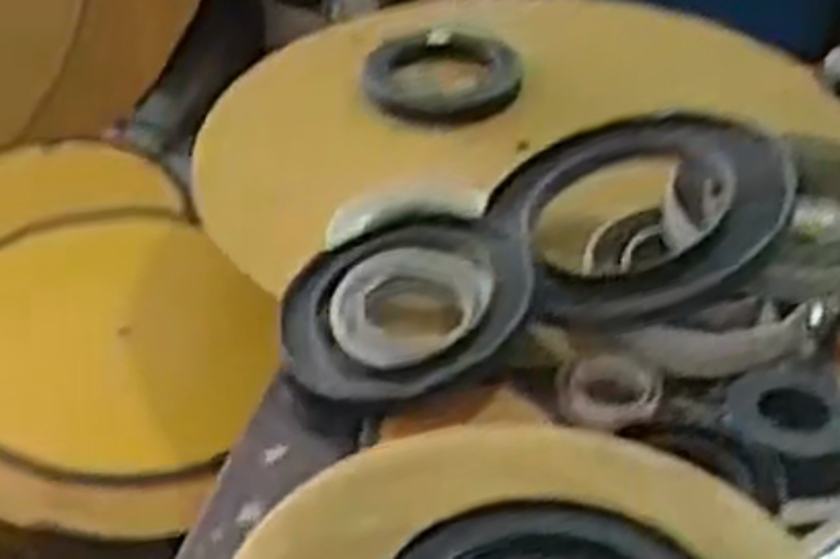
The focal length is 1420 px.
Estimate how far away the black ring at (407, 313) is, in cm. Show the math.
Opposite edges: (280, 358), (535, 269)
Real size: about 16.6 cm
Apparent size = sqrt((535 - 280)^2 + (358 - 269)^2) = 270 px
Depth = focal length * real size / apparent size = 1420 * 16.6 / 270 = 87.3 cm
